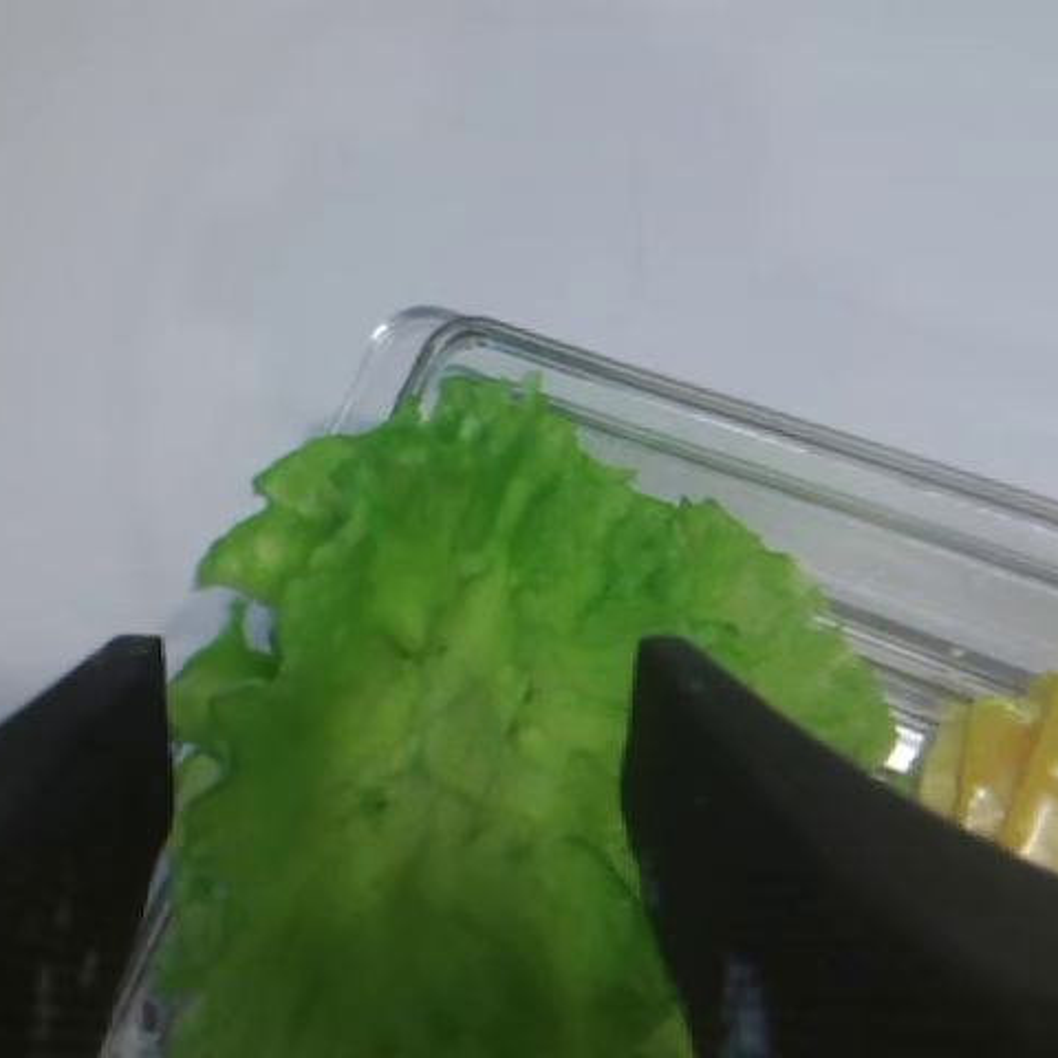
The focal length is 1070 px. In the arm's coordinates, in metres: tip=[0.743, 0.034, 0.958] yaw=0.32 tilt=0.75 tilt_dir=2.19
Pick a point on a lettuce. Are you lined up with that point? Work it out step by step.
Lettuce: at (406, 880)
Going straight down, the gripper lands at: (491, 761)
Gap right in the image: about -0.015 m
Gap up in the image: about -0.018 m
Image right, in the arm's axes = (cos(yaw), sin(yaw)) = (cos(0.32), sin(0.32)) = (0.949, 0.315)
Image up, in the arm's axes = (-sin(yaw), cos(yaw)) = (-0.315, 0.949)
Move = gap right * image right + gap up * image up = -0.015 * (0.949, 0.315) + (-0.018) * (-0.315, 0.949) = (-0.009, -0.022) m
Target = tip + move = (0.743, 0.034) + (-0.009, -0.022) = (0.734, 0.012) m
Length of the move = sqrt((-0.009)^2 + (-0.022)^2) = 0.024 m
Lined up (within 0.02 m)? 0.024 >= 0.02, so no
